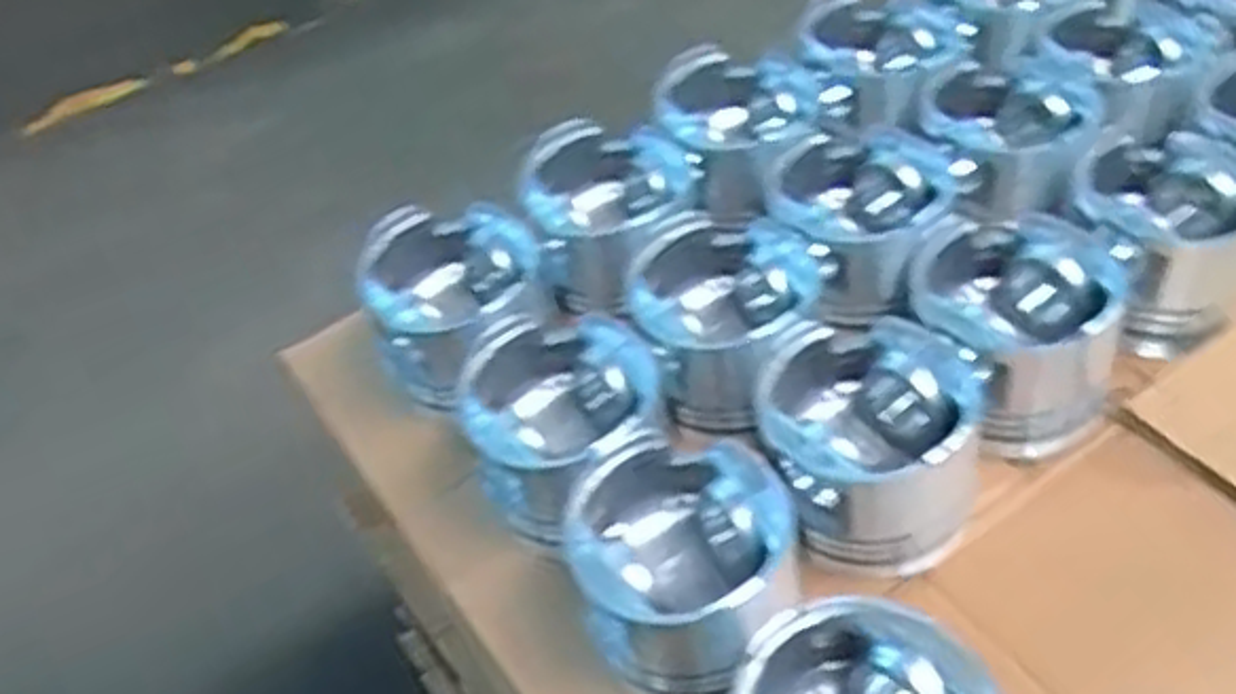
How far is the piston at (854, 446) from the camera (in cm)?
65.1
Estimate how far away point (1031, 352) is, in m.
0.65
